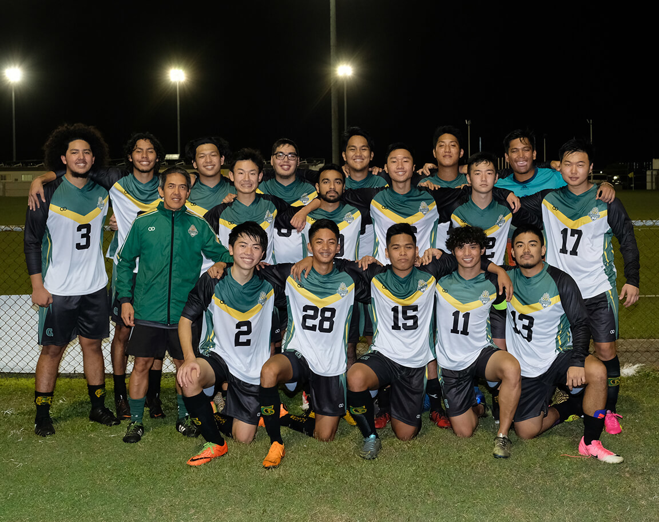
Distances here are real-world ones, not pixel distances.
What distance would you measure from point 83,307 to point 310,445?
2.15 m

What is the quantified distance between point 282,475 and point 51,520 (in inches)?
54.8

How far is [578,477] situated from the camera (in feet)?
13.1

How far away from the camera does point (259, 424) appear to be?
497 centimetres

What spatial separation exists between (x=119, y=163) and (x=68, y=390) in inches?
1963

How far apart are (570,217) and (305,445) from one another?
2823 millimetres

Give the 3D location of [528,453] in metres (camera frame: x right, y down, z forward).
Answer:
(1.41, 1.35, 4.39)

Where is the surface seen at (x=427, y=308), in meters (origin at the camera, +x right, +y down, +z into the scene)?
(0.76, 0.37, 4.83)

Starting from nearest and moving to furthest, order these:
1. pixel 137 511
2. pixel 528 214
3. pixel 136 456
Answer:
pixel 137 511 < pixel 136 456 < pixel 528 214

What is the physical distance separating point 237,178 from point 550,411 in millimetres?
3159

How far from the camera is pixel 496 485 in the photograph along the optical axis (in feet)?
12.8

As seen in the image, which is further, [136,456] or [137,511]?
[136,456]

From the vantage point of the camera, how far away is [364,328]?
5.43 metres

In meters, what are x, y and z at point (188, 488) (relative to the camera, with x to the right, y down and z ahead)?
(-0.89, 1.43, 3.91)

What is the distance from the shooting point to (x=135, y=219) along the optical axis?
15.9 feet

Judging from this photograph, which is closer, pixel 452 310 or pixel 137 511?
pixel 137 511

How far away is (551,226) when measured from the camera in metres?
5.23

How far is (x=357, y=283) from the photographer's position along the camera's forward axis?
16.0 ft

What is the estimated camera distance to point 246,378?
15.4 ft

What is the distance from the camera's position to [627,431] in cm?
470

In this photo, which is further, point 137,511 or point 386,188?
point 386,188

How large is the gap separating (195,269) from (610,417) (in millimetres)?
3400

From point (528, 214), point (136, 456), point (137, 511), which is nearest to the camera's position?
point (137, 511)
